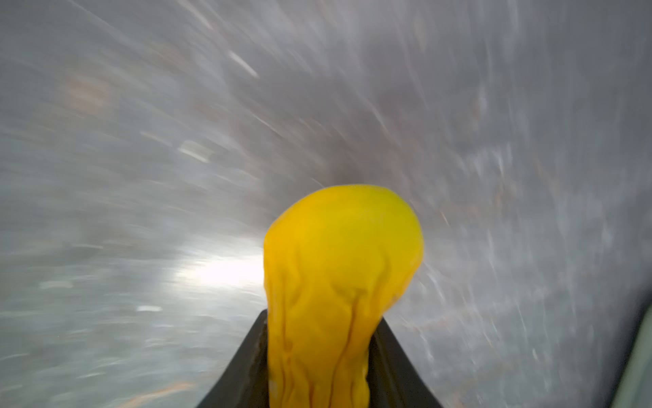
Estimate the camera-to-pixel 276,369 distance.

~6.5 cm.

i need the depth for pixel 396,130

~12.1 cm.

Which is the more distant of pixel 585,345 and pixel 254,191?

Pixel 585,345.

